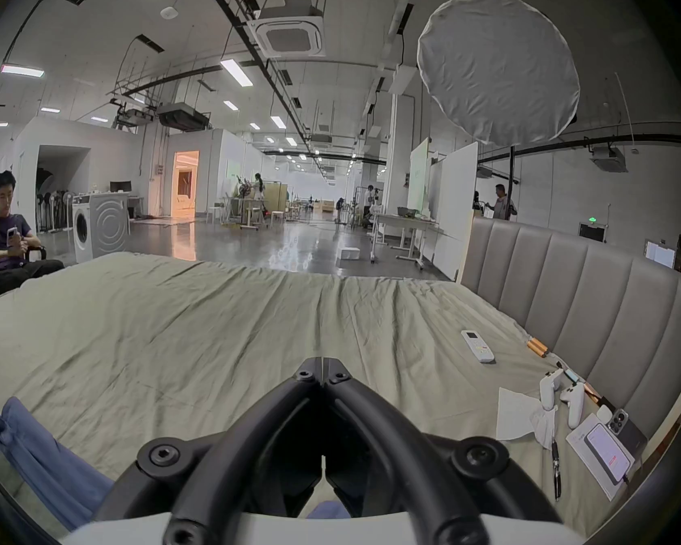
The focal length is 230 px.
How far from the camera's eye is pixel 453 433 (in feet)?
0.958

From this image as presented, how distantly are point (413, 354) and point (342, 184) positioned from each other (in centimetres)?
746.2

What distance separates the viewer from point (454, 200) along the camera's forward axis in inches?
110.54

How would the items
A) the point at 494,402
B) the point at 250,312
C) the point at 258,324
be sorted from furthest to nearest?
the point at 250,312
the point at 258,324
the point at 494,402

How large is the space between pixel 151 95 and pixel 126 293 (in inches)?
321.26

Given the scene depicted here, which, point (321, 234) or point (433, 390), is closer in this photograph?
point (433, 390)

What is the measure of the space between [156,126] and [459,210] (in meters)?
8.443

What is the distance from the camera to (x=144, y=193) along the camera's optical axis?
5113 millimetres

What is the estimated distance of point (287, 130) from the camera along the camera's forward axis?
699.2cm

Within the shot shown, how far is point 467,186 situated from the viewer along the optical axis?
7.920 feet

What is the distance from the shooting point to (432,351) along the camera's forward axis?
1.717 feet

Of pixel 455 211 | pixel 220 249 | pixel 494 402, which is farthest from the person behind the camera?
pixel 220 249

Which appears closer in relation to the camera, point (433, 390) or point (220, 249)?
point (433, 390)

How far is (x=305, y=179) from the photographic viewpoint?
23.215 ft

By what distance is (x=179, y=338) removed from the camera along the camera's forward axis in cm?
42.0

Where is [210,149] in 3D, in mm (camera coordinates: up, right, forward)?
(3838, -4015, 5732)

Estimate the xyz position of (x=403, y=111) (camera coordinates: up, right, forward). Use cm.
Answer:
(429.1, 177.5, 507.6)

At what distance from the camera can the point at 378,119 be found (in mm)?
6165

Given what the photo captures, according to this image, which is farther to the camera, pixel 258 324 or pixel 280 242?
pixel 280 242

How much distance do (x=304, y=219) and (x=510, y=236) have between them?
6.703 metres

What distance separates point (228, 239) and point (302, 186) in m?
3.882

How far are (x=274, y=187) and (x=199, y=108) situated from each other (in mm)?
3774

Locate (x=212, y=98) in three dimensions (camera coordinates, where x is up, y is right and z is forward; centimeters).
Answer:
(557.3, -402.1, 515.4)
